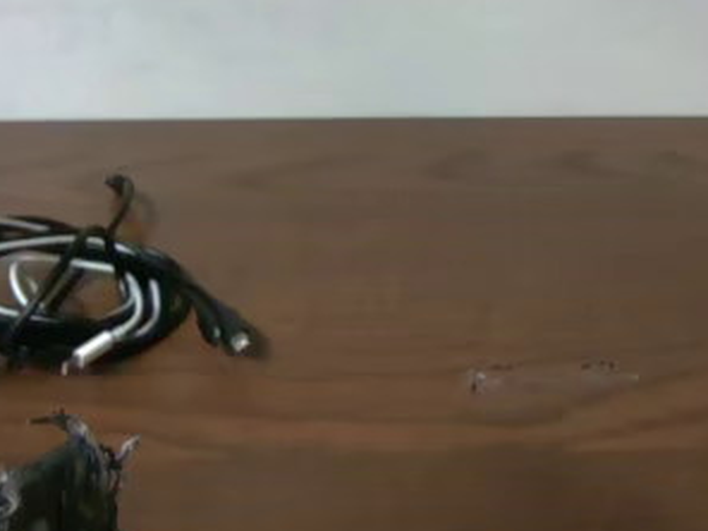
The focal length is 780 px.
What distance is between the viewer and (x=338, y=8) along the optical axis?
1.898 ft

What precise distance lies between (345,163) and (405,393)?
24.1 centimetres

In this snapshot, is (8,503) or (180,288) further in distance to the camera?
(180,288)

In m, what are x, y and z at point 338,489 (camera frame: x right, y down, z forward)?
(-0.005, 0.088, 0.314)

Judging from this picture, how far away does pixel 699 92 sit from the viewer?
0.580 m

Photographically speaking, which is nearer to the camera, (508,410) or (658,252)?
(508,410)

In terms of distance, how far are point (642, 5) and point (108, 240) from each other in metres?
0.406

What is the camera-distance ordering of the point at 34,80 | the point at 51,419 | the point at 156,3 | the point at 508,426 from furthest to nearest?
the point at 34,80 > the point at 156,3 > the point at 51,419 > the point at 508,426

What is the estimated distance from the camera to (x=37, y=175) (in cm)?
56.9

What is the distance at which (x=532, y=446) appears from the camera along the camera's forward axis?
0.322 metres

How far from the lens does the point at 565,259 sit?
435mm

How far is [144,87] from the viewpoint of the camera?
2.071ft

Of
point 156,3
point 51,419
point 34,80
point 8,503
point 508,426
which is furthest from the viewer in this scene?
point 34,80

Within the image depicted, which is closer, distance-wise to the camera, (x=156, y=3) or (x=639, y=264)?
(x=639, y=264)

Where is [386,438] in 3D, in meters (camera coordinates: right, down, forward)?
(0.015, 0.073, 0.335)

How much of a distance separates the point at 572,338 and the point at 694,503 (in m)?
0.108

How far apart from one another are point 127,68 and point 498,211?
1.051 feet

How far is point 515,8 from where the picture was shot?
56.2 centimetres

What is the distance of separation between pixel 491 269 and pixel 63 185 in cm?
29.9

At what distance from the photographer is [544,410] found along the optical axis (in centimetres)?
33.9

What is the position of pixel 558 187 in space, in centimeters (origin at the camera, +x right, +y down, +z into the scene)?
(13.8, -5.2, 50.8)

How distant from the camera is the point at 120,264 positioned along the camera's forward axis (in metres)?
0.414

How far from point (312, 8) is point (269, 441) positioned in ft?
1.175
